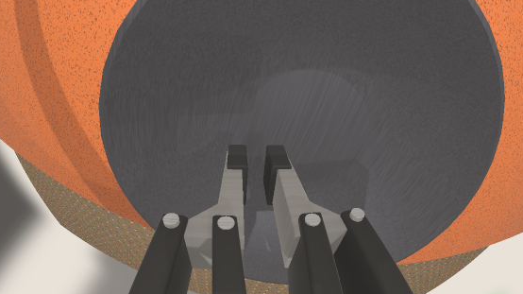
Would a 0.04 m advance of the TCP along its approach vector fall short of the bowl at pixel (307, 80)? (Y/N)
N.
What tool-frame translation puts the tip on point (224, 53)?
Left: 0.015 m; up: 0.050 m; forward: 0.014 m.
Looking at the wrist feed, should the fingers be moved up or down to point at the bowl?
Up.
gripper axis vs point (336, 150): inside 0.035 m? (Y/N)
N.
